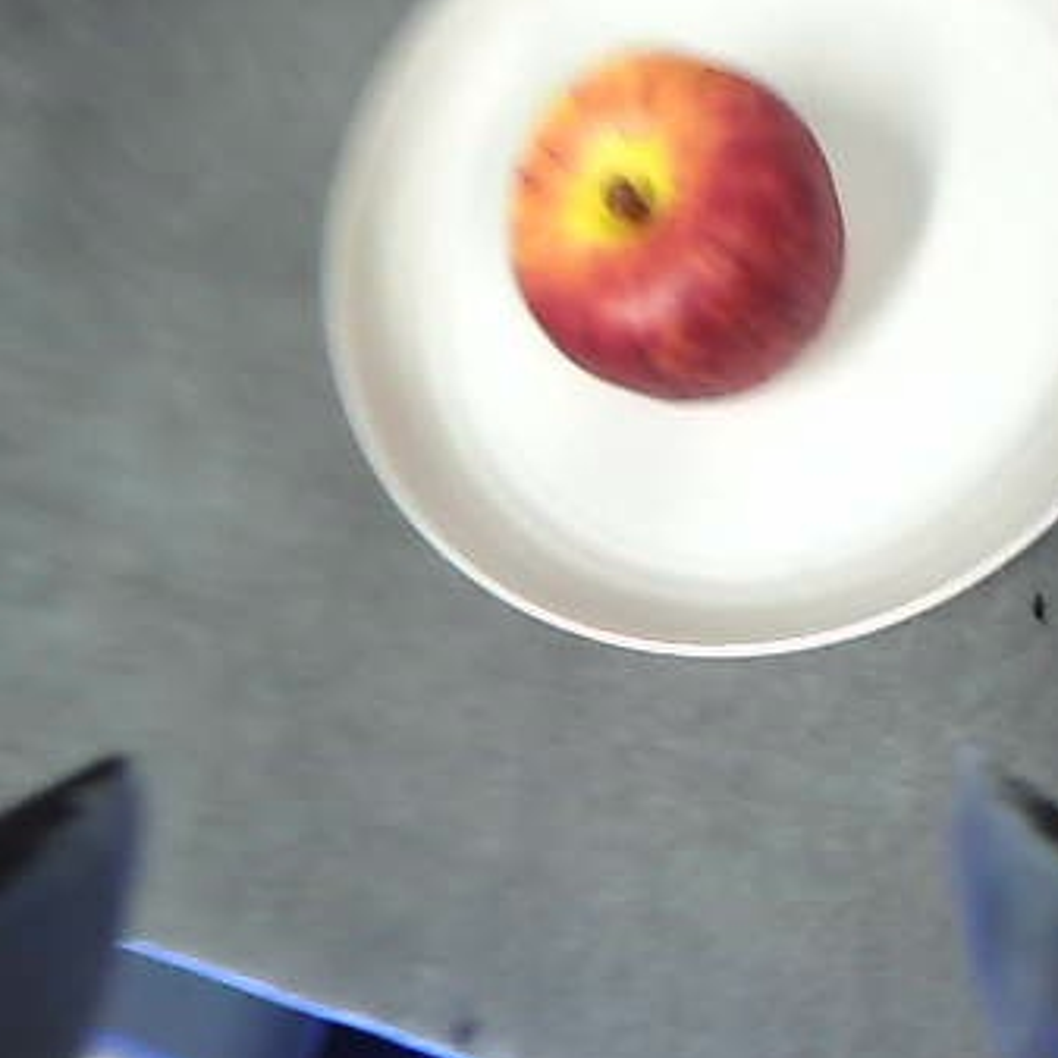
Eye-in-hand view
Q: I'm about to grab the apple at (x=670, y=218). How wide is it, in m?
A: I'd say 0.073 metres.
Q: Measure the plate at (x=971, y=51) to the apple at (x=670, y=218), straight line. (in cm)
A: The distance is about 10.6 centimetres.
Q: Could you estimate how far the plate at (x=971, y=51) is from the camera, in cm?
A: It's 34.0 centimetres away.
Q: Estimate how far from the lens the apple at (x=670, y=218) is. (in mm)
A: It's about 287 millimetres away.
